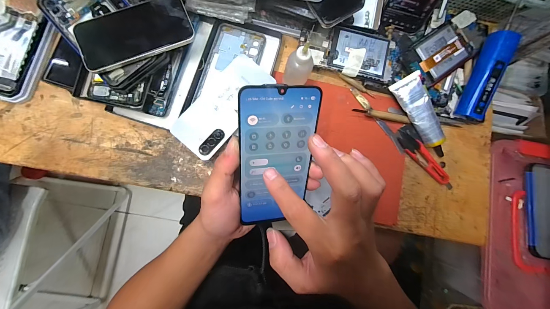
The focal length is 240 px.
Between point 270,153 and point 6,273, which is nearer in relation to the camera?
point 270,153

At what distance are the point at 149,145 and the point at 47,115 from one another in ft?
0.481

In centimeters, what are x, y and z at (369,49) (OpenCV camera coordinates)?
(14.7, -16.4, 37.4)

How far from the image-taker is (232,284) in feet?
1.147

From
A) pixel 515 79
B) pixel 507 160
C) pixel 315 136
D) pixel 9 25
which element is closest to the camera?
pixel 315 136

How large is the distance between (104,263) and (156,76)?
937 millimetres

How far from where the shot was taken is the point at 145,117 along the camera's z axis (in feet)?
1.145

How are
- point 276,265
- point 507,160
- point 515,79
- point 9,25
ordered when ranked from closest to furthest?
point 276,265 → point 9,25 → point 507,160 → point 515,79

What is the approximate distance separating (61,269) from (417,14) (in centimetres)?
125.5

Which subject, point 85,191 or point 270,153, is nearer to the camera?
point 270,153

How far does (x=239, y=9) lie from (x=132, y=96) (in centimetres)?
19.6

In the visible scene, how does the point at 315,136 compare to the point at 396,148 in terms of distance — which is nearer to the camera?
the point at 315,136

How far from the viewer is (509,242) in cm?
40.4

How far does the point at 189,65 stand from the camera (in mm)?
375

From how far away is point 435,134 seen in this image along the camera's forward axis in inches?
14.44

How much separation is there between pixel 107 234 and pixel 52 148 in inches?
29.96

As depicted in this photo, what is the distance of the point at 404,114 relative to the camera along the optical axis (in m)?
0.373

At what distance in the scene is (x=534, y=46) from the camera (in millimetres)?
339

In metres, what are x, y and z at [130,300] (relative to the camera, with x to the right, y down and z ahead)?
(-0.182, 0.184, 0.302)

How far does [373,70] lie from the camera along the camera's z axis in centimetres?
37.0

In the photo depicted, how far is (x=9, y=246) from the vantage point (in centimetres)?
54.8

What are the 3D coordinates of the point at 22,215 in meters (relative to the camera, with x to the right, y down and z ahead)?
(-0.597, 0.144, 0.566)

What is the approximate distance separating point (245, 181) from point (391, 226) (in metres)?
0.253
